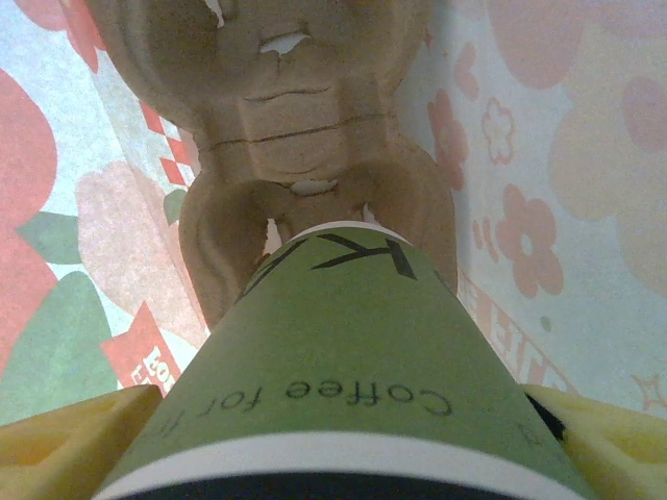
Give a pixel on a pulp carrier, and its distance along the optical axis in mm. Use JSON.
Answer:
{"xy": [302, 125], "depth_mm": 146}

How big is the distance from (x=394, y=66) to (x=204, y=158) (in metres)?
0.074

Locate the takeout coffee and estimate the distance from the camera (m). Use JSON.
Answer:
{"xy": [344, 354], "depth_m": 0.065}

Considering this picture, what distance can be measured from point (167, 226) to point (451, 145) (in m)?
0.128

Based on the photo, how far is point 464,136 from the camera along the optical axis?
18.4cm

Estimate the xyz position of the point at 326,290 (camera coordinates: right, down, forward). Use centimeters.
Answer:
(0.0, 0.8, 8.4)

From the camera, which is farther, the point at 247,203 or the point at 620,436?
the point at 247,203

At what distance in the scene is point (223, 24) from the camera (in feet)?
0.513

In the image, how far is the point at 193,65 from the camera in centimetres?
14.9

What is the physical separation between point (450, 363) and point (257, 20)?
0.476 feet

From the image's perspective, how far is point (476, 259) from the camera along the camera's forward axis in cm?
20.8

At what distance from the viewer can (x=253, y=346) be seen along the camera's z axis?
72 mm

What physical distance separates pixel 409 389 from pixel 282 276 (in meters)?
0.044

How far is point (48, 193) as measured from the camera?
0.100m

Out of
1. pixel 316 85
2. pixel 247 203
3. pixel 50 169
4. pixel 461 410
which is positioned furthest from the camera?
pixel 247 203

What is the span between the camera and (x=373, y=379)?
0.060m

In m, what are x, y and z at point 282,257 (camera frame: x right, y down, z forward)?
(-0.012, 0.002, 0.105)

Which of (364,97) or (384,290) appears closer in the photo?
(384,290)

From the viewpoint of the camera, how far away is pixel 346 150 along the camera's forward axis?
15.0cm
